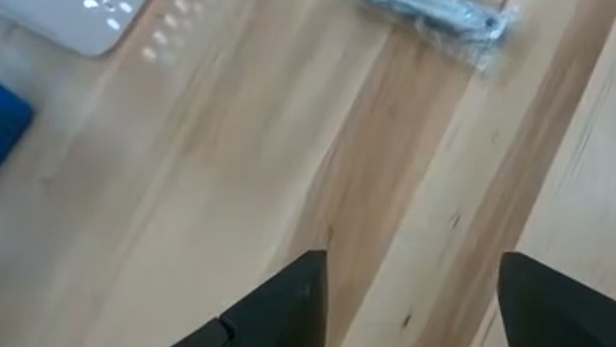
**Question:** Is the silvery tube @ 424,4 in front of point 274,23, as seen from the camera? Reply YES or NO.
**Answer:** YES

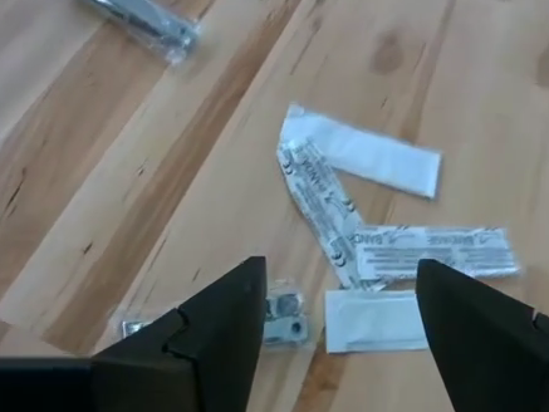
**Question:** Is point 200,23 in front of point 83,309, as seen from the camera? Reply YES or NO.
**Answer:** NO

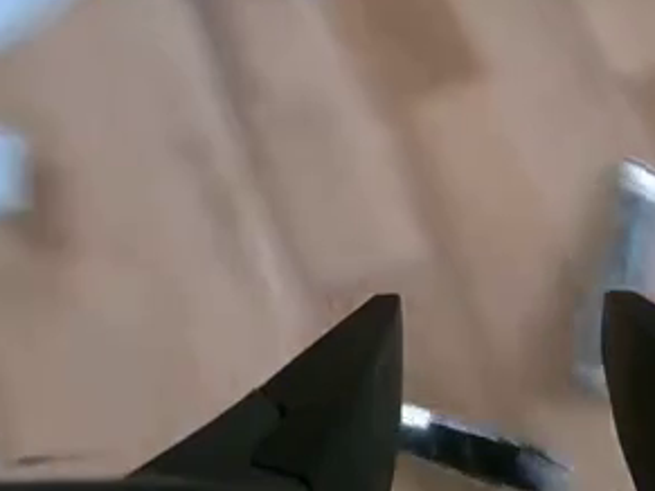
**Question:** Is point 633,442 in front of point 3,474, as seen from the camera? Reply YES or NO.
**Answer:** YES

